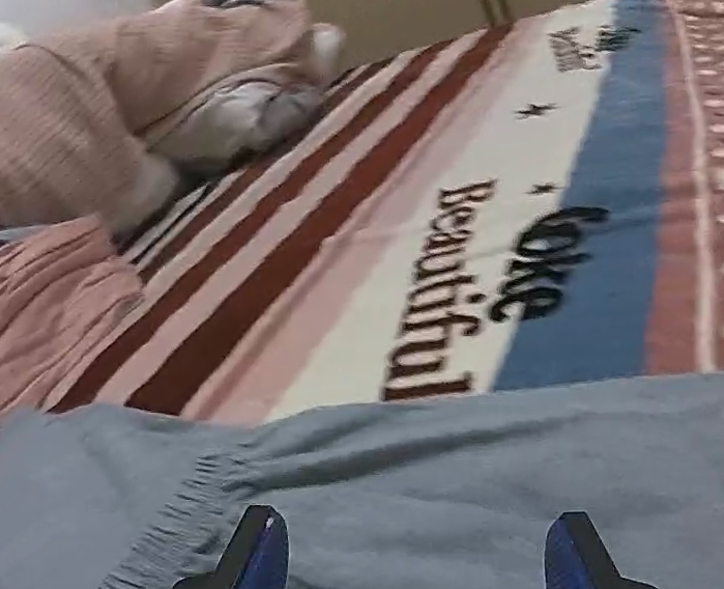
depth of the gathered waistband at pixel (174,517)
In millimeters, please.
Answer: 281
Find which of the spot at pixel (551,157) and the pink quilt at pixel (28,143) lies farther from the camera.
Answer: pink quilt at pixel (28,143)
Tell me the distance from the camera to the pants at pixel (525,486). In millimeters, please.
Answer: 228
does the spot at pixel (216,267) sit closer to the lens than the spot at pixel (309,82) does
Answer: Yes.
